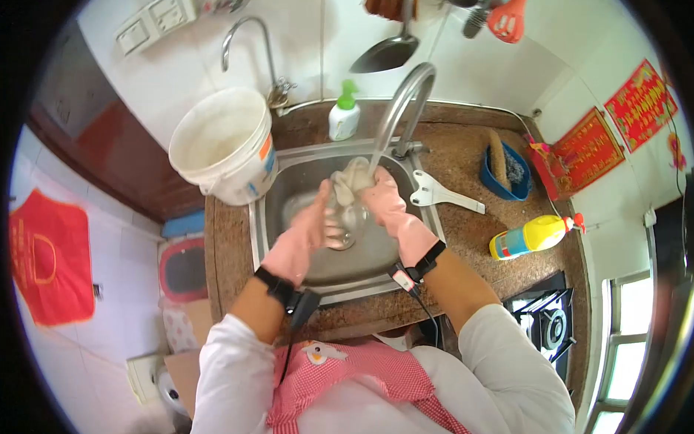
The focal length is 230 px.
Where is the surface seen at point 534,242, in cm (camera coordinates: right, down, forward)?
(39.3, 5.0, 35.2)

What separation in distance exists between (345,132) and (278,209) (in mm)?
285

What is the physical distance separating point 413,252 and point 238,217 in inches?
15.72

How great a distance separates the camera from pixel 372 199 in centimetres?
38.1

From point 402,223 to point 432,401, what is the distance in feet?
0.853

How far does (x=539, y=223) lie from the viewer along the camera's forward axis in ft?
1.123

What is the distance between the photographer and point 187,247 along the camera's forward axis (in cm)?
121.5

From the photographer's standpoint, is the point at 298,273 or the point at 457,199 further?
the point at 457,199

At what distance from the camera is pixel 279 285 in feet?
1.045

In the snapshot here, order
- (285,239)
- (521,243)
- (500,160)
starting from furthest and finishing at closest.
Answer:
(500,160) > (521,243) > (285,239)

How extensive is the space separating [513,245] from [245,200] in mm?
637

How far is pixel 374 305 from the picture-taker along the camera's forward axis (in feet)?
1.516

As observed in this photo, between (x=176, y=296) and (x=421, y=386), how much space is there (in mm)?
1506

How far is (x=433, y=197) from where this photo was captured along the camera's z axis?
1.769 feet

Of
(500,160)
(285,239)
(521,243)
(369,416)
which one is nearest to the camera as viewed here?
(369,416)

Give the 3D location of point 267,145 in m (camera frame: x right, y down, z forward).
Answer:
(-0.160, -0.144, 0.421)

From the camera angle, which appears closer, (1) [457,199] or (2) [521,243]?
(2) [521,243]

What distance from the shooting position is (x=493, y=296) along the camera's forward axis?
27.7cm

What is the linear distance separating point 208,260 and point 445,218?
59.1 cm

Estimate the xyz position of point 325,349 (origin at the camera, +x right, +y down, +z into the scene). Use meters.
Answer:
(-0.032, 0.185, 0.277)

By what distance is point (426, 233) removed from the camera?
1.126 ft

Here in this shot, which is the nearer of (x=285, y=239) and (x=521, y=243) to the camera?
(x=285, y=239)

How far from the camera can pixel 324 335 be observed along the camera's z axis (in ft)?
1.409
